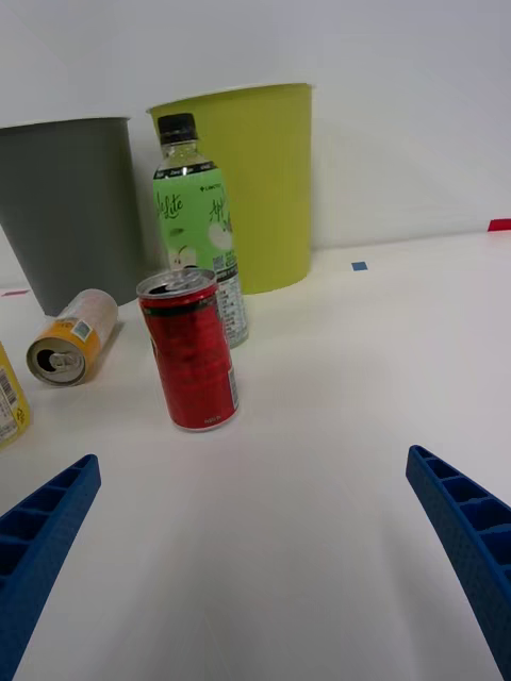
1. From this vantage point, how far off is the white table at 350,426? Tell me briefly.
I'd estimate 285 mm.
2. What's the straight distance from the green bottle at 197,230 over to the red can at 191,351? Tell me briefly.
Close to 130 mm.
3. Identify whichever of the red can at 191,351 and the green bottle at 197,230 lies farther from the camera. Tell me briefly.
The green bottle, by depth.
